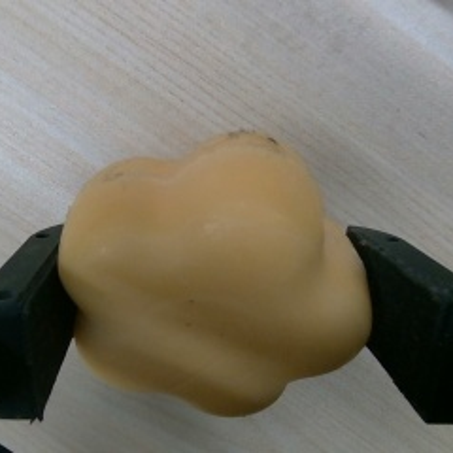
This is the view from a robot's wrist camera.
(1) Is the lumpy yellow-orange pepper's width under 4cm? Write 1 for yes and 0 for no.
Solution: 0
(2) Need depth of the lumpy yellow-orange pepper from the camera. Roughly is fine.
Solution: 7cm.
